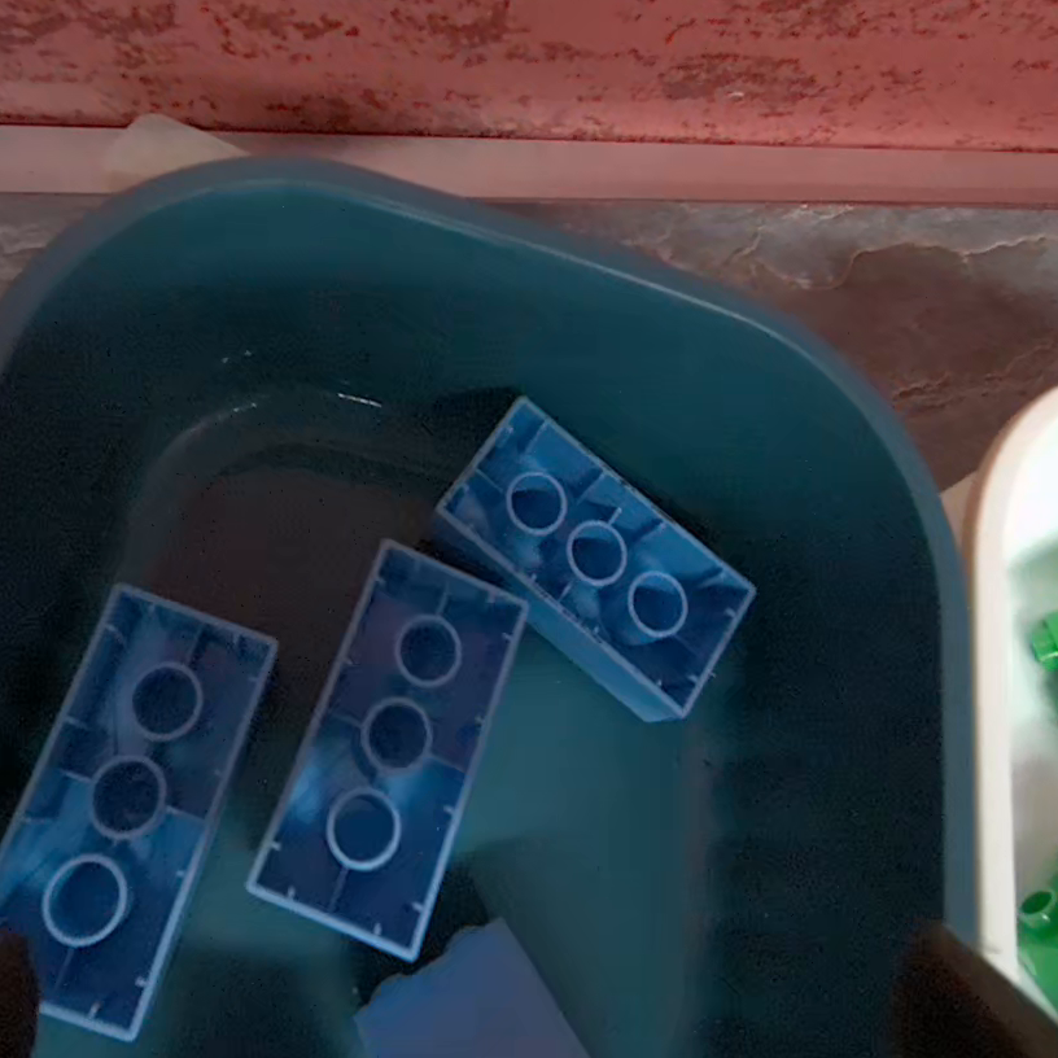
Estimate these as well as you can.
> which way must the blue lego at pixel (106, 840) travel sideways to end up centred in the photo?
Right
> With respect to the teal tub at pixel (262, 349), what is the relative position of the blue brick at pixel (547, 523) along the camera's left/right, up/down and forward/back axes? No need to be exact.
0.06 metres right, 0.03 metres down, 0.00 metres forward
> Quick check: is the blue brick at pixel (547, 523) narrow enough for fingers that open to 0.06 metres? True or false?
True
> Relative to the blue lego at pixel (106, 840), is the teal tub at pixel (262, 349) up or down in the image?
Up
